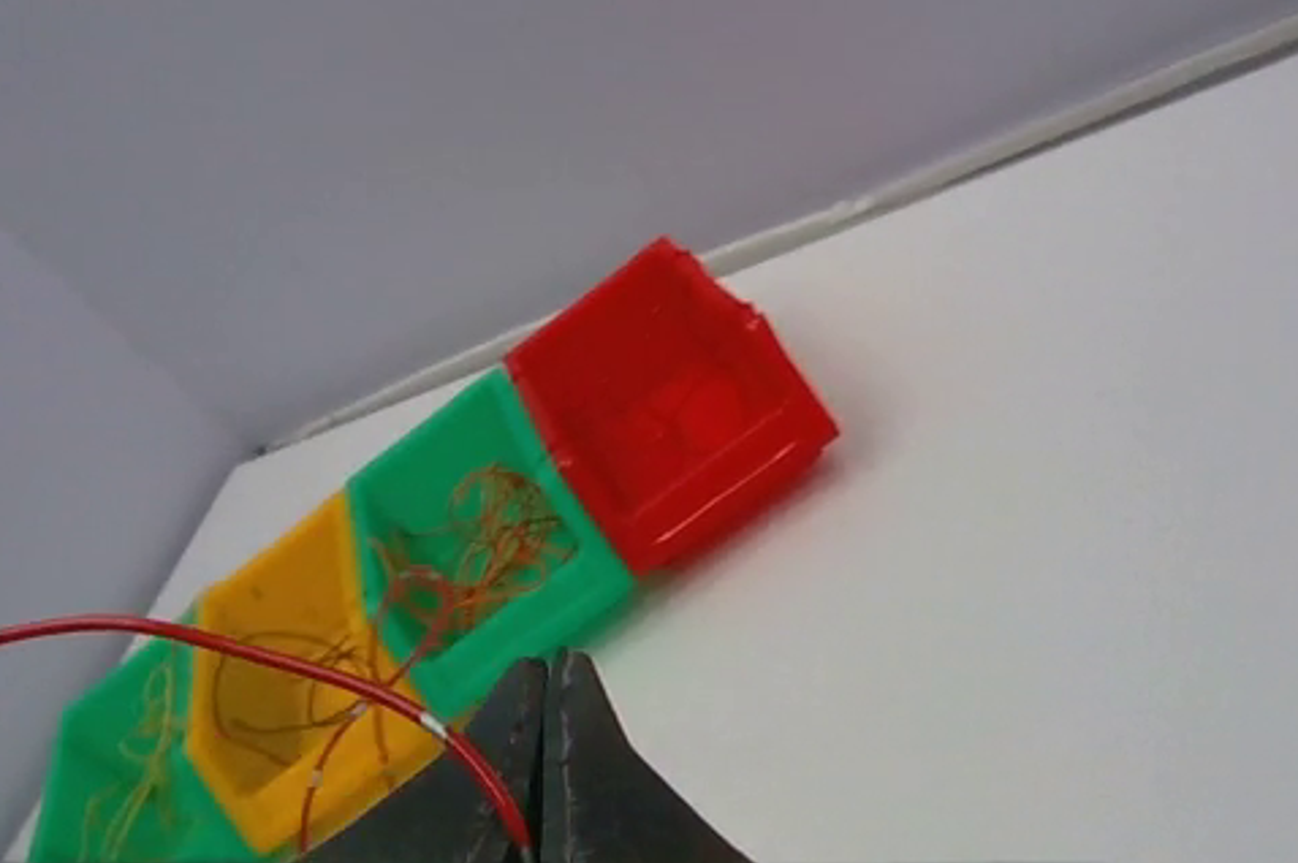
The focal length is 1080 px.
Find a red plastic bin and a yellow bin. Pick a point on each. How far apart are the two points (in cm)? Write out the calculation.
Red plastic bin: pixel (672, 408), depth ~ 62.6 cm
Yellow bin: pixel (262, 728), depth ~ 61.1 cm
Offset across the image ~ 29.8 cm
Depth offset = 62.6 - 61.1 = 1.5 cm
Total distance = sqrt(offset across the image**2 + depth offset**2) = sqrt(29.8**2 + 1.5**2) = 29.8 cm
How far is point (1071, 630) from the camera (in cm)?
38.8
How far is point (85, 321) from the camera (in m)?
0.933
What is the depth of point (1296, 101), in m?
0.497
